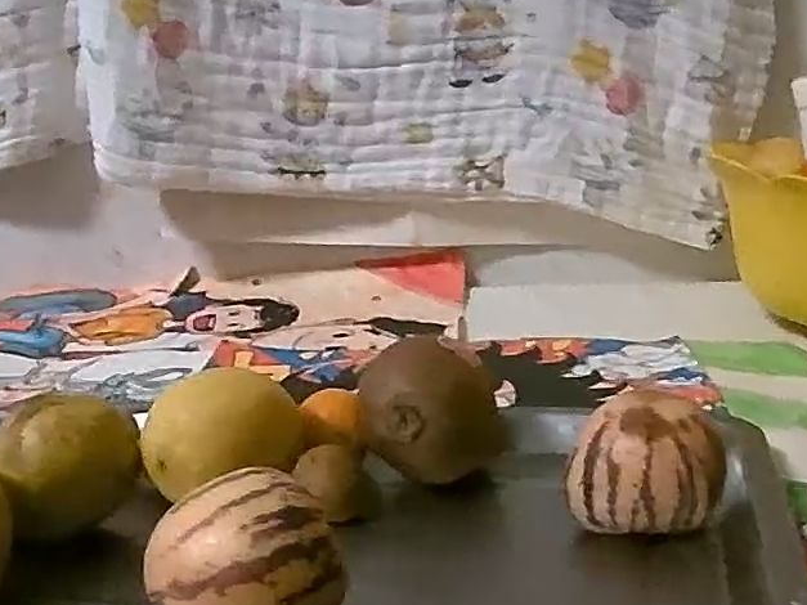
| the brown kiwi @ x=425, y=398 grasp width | 5.1cm |
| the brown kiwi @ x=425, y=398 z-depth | 34.9cm |
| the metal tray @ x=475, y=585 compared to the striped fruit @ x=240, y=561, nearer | the striped fruit |
